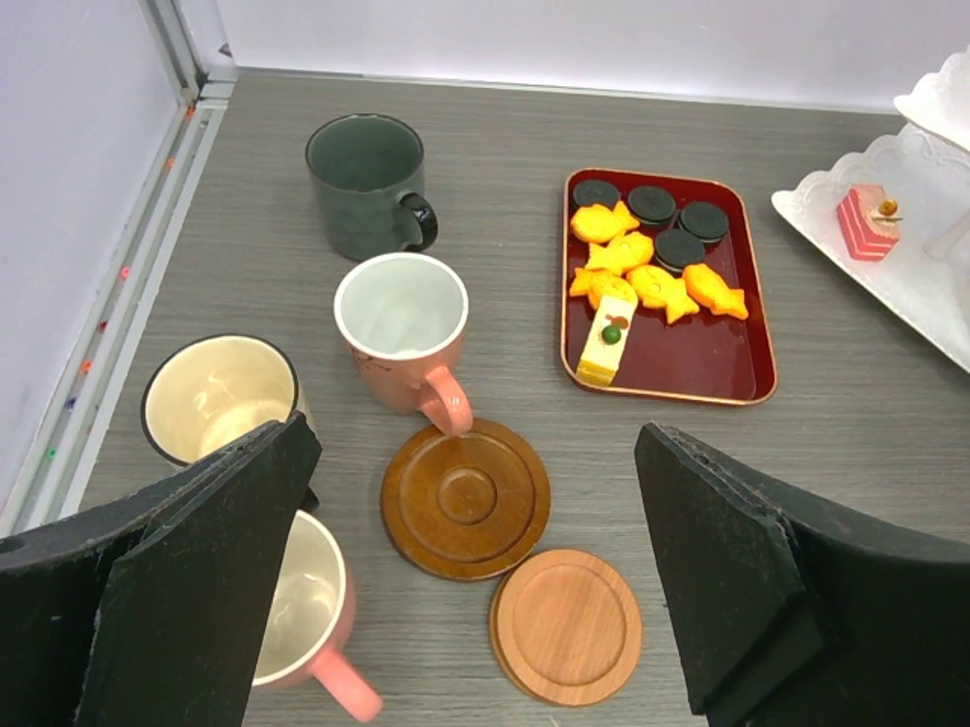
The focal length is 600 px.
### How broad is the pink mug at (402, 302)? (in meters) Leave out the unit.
0.066

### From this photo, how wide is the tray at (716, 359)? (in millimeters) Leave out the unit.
166

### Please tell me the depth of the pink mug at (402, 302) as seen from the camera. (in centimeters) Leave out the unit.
41.2

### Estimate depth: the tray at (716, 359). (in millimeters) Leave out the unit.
476

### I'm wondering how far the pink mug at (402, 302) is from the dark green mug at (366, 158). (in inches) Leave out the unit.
6.3

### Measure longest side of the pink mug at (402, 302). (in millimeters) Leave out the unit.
109

